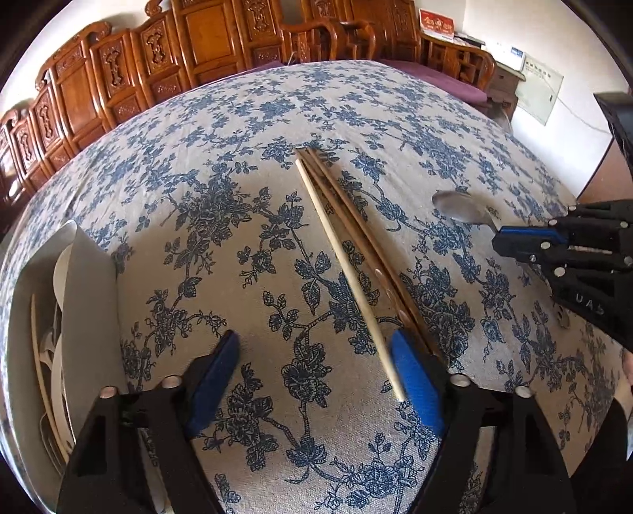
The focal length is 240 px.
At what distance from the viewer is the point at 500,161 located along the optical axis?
0.689 feet

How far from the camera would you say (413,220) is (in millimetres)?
161

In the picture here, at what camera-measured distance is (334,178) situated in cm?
17.8

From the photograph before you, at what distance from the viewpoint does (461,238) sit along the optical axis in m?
0.152

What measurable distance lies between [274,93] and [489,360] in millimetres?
417

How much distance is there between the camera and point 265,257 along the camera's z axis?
5.84 inches

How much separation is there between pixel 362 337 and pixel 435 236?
0.088m

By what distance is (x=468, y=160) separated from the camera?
20.5 cm

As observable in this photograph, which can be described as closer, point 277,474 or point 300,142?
point 277,474

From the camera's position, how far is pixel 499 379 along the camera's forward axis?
0.332ft

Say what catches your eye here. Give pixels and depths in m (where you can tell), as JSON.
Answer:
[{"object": "pale chopstick", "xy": [348, 272], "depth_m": 0.139}, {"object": "white utensil tray", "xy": [91, 285]}, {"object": "floral tablecloth", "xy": [221, 221], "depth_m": 0.166}]

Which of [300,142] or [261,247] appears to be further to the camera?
[300,142]

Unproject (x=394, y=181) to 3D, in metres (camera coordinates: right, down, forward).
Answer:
(0.064, -0.072, 0.183)

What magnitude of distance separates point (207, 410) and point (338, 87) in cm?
42.6

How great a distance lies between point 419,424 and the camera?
0.315 ft

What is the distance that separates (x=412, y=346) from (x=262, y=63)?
1234 mm

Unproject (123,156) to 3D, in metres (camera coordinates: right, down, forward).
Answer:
(-0.294, -0.172, 0.253)

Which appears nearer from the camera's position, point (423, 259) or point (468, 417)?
point (468, 417)
